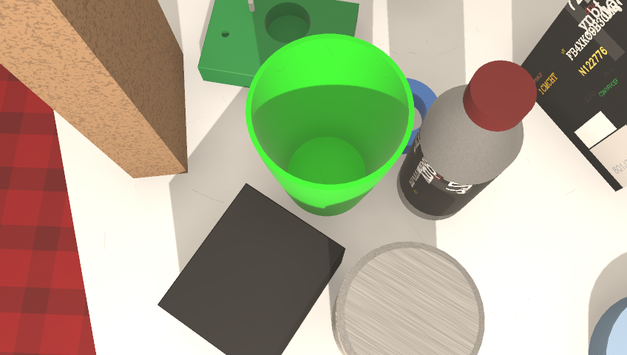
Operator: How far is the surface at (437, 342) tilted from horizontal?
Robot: approx. 0 degrees
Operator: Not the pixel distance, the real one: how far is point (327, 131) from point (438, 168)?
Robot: approx. 121 millimetres
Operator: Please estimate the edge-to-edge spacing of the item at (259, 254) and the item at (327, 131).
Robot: approx. 9 millimetres
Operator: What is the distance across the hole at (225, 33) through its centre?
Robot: approx. 6 millimetres
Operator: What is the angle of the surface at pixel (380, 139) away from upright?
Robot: approx. 6 degrees
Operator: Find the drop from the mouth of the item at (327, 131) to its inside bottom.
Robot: approx. 119 millimetres
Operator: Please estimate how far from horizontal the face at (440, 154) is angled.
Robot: approx. 68 degrees
